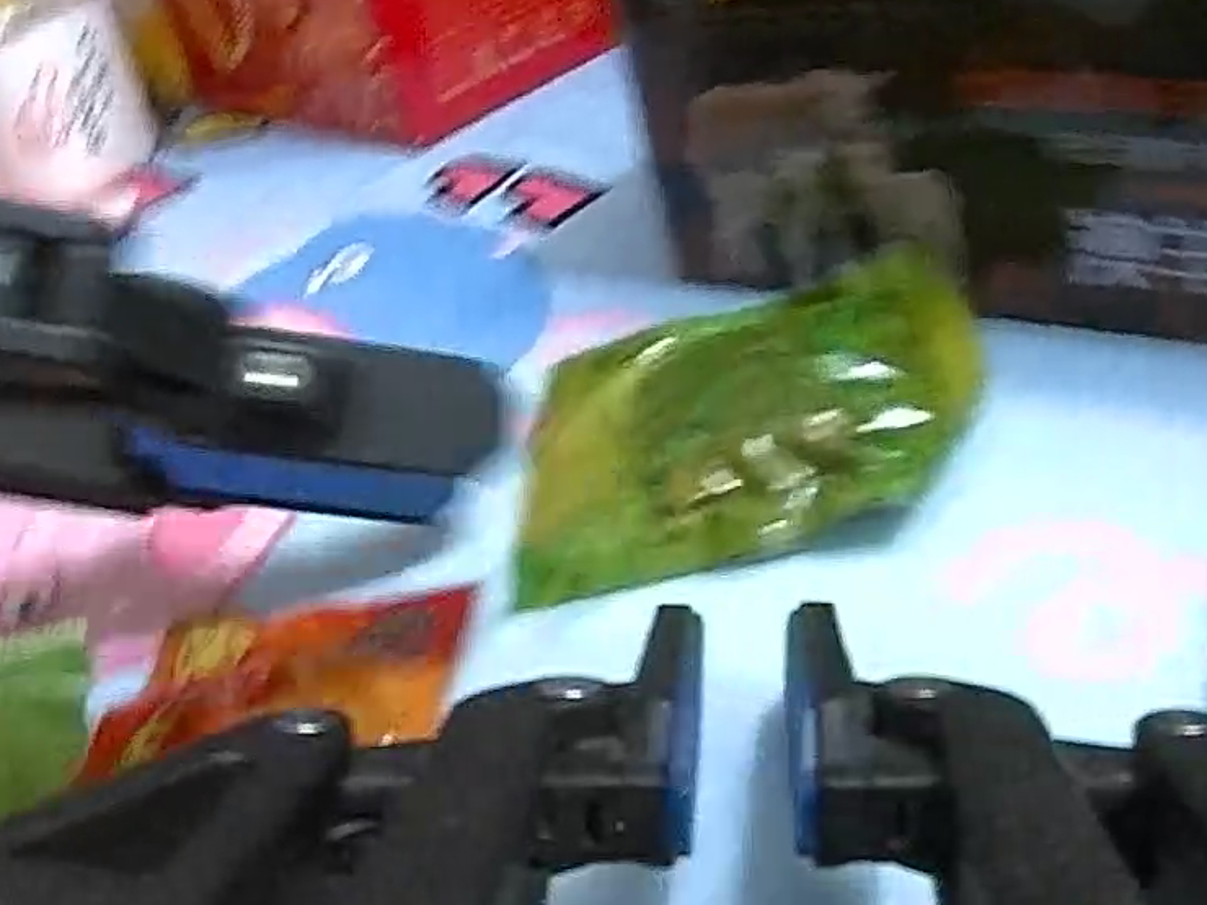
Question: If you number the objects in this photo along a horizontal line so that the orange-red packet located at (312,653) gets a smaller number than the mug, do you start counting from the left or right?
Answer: right

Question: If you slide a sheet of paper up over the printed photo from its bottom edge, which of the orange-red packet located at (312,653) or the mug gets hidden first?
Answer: the orange-red packet

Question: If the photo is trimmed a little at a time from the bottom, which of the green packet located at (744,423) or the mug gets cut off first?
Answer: the green packet

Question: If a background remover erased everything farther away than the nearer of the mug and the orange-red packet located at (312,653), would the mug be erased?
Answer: yes

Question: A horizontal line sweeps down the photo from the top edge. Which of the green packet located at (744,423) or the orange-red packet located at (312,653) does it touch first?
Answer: the green packet

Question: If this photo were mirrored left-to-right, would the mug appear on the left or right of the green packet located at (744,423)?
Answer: right

